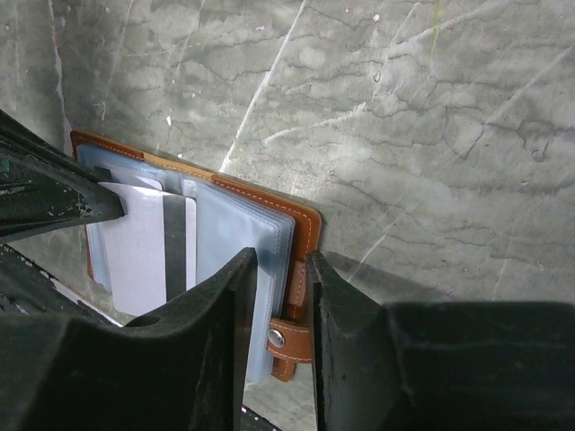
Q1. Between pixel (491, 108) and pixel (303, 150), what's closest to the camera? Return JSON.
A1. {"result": "pixel (491, 108)"}

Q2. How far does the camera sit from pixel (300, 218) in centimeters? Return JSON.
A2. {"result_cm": 15.0}

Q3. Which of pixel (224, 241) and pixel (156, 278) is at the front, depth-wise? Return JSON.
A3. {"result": "pixel (224, 241)"}

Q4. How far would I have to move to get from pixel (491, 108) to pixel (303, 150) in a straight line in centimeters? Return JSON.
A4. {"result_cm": 6.8}

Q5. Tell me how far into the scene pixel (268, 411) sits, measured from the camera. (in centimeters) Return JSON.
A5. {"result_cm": 21.3}

